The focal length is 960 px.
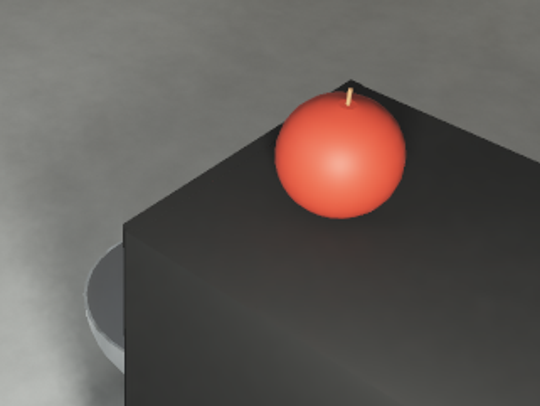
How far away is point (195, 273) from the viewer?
0.534 metres

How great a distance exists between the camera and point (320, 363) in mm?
498

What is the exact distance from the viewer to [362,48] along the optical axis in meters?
1.507

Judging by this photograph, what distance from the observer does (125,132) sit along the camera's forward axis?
1271 mm

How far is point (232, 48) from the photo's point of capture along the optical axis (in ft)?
4.846

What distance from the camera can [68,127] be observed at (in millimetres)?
1270

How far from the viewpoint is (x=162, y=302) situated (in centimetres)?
56.6
